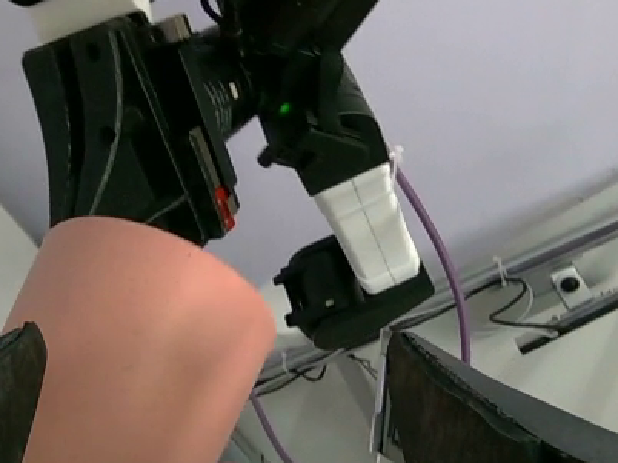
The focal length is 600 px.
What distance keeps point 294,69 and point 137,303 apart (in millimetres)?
213

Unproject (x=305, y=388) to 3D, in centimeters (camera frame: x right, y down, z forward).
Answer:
(-0.8, 27.3, 103.8)

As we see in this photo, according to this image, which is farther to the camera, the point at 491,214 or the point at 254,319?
the point at 491,214

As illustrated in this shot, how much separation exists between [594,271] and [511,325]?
7.46 inches

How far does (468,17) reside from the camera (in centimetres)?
77.9

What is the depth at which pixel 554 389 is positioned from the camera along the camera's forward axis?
3.621 feet

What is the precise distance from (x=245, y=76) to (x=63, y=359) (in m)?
0.21

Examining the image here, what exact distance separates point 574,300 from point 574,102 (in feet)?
0.87

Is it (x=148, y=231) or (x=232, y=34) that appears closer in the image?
(x=148, y=231)

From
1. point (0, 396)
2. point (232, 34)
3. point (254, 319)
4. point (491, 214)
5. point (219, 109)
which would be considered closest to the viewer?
point (0, 396)

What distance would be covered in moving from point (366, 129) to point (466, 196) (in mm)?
551

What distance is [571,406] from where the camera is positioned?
1.12m

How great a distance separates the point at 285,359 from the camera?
0.98 meters

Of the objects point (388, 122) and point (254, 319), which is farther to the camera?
point (388, 122)

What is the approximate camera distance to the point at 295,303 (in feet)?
1.91

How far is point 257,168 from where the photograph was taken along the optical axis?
33.21 inches

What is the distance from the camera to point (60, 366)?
0.498 ft

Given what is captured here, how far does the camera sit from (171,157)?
0.25 meters

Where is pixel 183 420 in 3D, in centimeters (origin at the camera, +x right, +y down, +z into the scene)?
(-3.5, 5.2, 16.1)

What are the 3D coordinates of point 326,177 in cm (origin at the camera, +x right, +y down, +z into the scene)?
(1.0, -3.3, 38.4)

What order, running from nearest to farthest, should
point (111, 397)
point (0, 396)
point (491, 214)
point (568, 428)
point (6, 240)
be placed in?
point (568, 428) < point (0, 396) < point (111, 397) < point (6, 240) < point (491, 214)

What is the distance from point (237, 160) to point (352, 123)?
487mm

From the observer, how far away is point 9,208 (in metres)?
0.84
